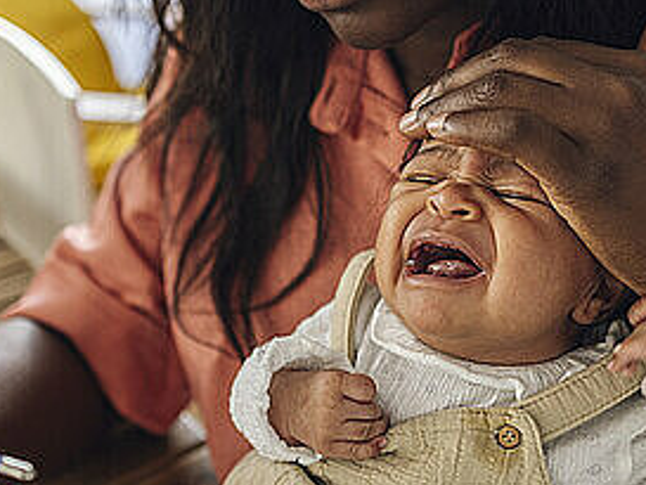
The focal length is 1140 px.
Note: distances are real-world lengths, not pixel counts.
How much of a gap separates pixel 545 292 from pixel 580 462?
4.7 inches

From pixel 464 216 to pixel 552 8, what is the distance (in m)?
0.20

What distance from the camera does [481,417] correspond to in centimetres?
79

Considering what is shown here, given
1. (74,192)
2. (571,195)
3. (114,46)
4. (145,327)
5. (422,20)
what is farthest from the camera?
(114,46)

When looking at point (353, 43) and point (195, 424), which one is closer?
point (353, 43)

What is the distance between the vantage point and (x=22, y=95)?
1.94m

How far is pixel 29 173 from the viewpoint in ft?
6.36

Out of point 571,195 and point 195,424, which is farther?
point 195,424

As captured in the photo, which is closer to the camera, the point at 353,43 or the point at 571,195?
the point at 571,195

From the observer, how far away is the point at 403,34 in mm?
847

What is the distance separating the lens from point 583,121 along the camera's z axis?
67 cm

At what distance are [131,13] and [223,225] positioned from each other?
0.55 meters

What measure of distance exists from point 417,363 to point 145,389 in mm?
381

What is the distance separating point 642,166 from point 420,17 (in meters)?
0.24

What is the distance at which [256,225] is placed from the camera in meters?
1.06

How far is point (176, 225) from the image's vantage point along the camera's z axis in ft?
3.66

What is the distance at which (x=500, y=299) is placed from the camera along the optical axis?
765 millimetres

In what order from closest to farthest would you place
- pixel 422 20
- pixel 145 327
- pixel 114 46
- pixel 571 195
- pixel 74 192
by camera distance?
pixel 571 195 < pixel 422 20 < pixel 145 327 < pixel 74 192 < pixel 114 46

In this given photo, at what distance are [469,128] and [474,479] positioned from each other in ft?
0.83

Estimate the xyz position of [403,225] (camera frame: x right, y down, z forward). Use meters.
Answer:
(0.06, -0.01, 0.81)

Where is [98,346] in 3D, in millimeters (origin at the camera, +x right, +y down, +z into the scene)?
(-218, 101, 1125)

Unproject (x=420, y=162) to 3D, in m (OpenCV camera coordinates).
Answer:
(0.07, -0.06, 0.82)

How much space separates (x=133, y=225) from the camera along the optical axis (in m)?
1.16
